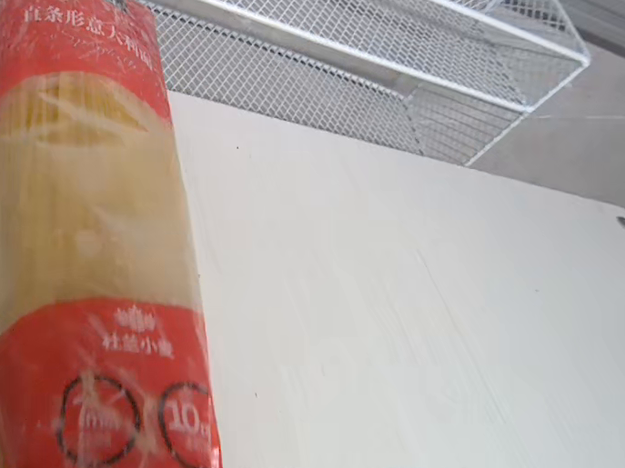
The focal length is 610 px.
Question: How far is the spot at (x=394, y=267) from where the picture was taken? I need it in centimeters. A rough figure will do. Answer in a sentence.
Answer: The spot at (x=394, y=267) sits about 33 centimetres away.

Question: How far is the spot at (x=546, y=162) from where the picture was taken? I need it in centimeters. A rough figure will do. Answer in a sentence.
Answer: The spot at (x=546, y=162) sits about 76 centimetres away.

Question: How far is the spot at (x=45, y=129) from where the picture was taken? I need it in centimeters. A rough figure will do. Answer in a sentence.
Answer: The spot at (x=45, y=129) sits about 19 centimetres away.

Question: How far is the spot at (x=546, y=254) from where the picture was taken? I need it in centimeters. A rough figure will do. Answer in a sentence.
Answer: The spot at (x=546, y=254) sits about 42 centimetres away.

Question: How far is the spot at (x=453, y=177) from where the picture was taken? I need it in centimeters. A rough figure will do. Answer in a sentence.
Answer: The spot at (x=453, y=177) sits about 43 centimetres away.

